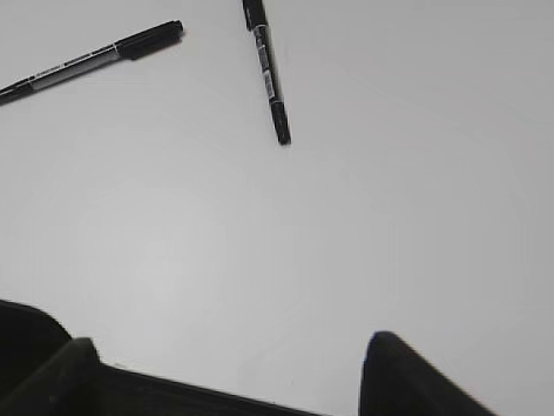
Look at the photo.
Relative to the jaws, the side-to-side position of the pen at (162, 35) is 0.043 metres to the left.
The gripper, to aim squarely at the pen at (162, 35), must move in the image up.
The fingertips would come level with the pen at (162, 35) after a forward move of 0.327 metres.
